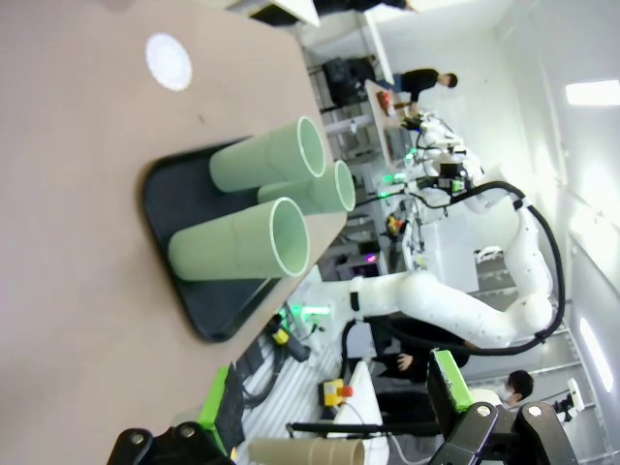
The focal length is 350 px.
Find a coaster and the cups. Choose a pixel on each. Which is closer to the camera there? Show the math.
Coaster: at (168, 62), depth ≈ 45.2 cm
Cups: at (241, 247), depth ≈ 36.0 cm
Depths: 36.0 < 45.2
Closer: cups
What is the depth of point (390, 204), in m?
2.378
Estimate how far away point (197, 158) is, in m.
0.492
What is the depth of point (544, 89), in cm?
315.5
